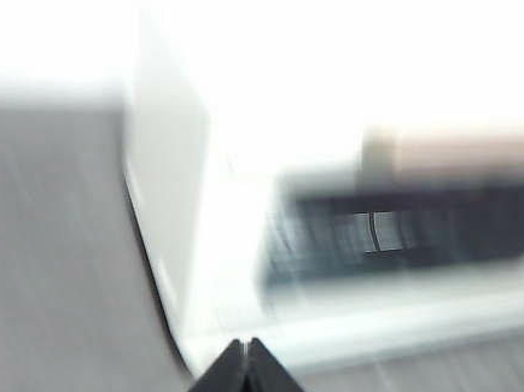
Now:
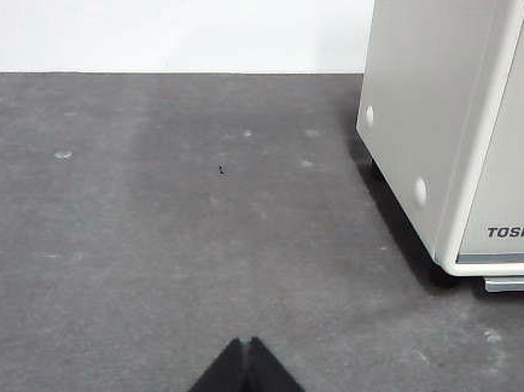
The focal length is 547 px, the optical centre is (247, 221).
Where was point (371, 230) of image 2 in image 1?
[131, 290]
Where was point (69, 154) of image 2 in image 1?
out of view
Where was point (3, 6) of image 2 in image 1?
out of view
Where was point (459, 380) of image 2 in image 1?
out of view
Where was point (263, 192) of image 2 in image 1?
[27, 249]
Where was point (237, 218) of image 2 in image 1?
out of view
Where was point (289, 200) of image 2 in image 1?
[53, 259]
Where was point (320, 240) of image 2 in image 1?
[79, 307]
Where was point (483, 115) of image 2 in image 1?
[195, 233]
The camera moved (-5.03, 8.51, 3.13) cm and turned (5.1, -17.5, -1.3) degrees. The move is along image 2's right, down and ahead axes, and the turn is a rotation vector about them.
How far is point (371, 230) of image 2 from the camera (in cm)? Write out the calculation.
Match in image 1: (131, 290)
Lens distortion: small
Corrected for the turn = (131, 290) rotated by (-5.1, 17.5, 1.3) degrees = (297, 338)
Shift in y = 338 - 230 = 108 px
Pixels from centre = 338 - 221 = 117 px
Depth = (focal length * move down - pixels from centre * move ahead) / shift = (547 * 8.51 - 117 * 3.13) / 108 = (4654.97 - 366.21) / 108 = 4288.76 / 108 = 39.7 cm
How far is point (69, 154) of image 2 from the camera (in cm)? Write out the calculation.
Match in image 1: out of view, so can't triangulate
Depth ≈ 49.4 cm
